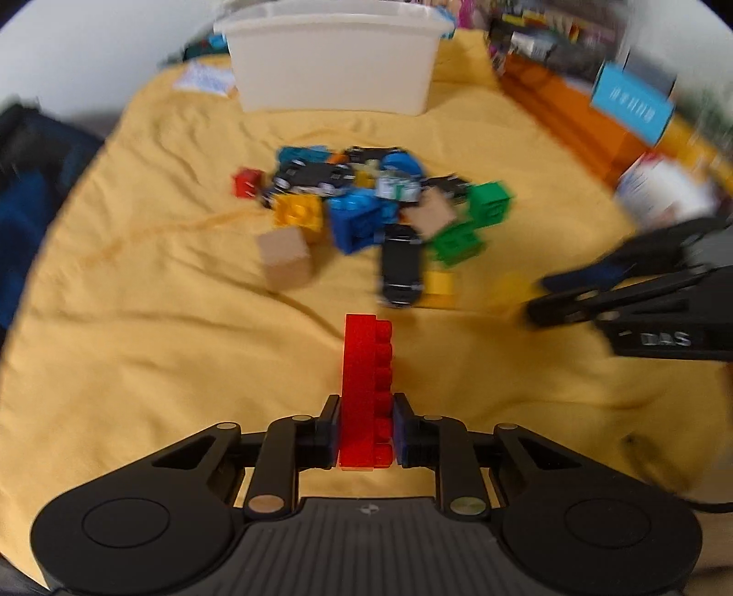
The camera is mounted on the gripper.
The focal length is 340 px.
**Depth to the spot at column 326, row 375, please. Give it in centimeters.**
roughly 18.8 centimeters

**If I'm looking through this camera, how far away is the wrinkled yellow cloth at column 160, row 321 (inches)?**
roughly 7.6 inches

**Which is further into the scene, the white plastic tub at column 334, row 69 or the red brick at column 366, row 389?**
the white plastic tub

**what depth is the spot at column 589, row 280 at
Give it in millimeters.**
roughly 174 millimeters

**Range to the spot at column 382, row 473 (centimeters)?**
roughly 15.7 centimeters

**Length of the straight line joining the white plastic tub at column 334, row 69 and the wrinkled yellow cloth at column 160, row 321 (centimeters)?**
roughly 33.6 centimeters

